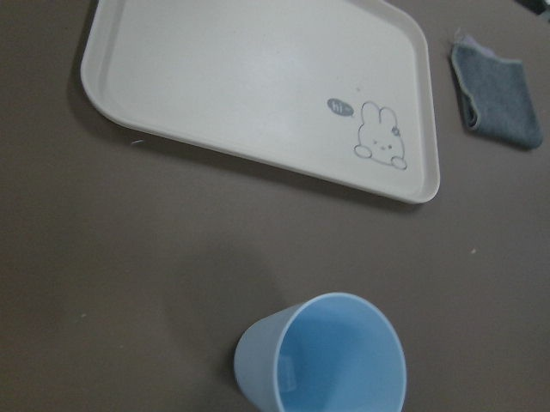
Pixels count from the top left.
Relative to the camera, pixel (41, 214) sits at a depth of 236 millimeters.
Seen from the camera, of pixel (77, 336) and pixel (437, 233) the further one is pixel (437, 233).
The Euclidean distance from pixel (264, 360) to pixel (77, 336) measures 109 millimeters.
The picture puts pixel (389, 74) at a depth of 376 millimeters.
